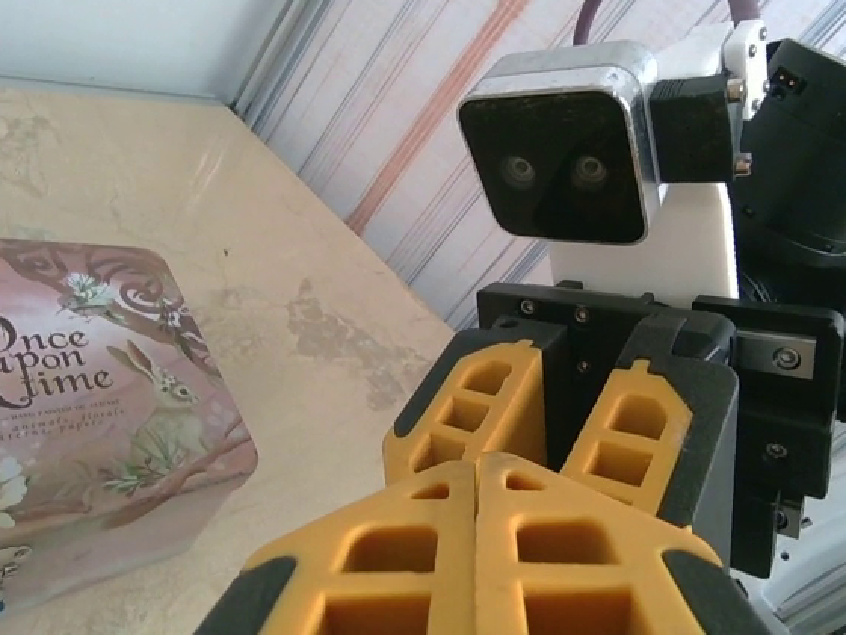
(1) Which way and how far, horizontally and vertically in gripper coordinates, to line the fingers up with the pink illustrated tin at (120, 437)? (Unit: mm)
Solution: Left 174 mm; down 130 mm.
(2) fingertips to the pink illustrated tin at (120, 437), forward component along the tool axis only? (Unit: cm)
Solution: About 15.2 cm.
